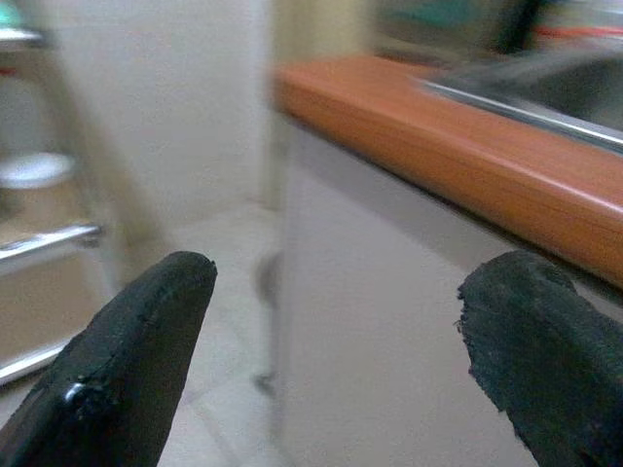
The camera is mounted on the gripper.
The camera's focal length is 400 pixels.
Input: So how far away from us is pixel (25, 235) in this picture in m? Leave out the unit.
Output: 0.774
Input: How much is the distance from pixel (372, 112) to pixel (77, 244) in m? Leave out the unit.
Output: 0.749
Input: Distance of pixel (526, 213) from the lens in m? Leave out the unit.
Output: 0.209
